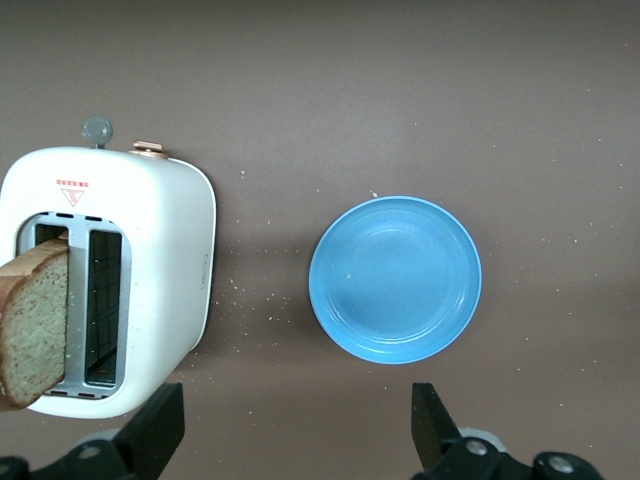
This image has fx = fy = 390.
Query: Between the toaster at (160,250) and the bread slice at (35,325), which has the smaller pixel column number, counting from the image's left edge: the toaster at (160,250) or the bread slice at (35,325)?
Result: the bread slice
Query: Camera's-eye view: which sideways move, right or left, would carry the gripper clear of the bread slice at (35,325)?
Result: right
Query: To slide the toaster at (160,250) to the horizontal centre of the photo, which way should it move, right or left?
Result: right
